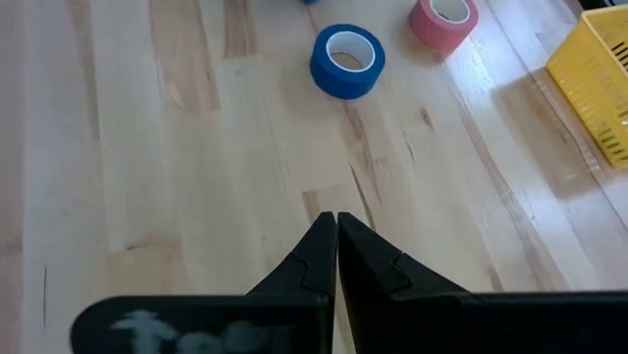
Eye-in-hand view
The vertical direction in the picture that takes the pink tape roll at (x=444, y=19) to the blue tape roll at (x=347, y=84) is down.
In the photo, the pink tape roll at (x=444, y=19) appears, relative to the blue tape roll at (x=347, y=84), more to the right.
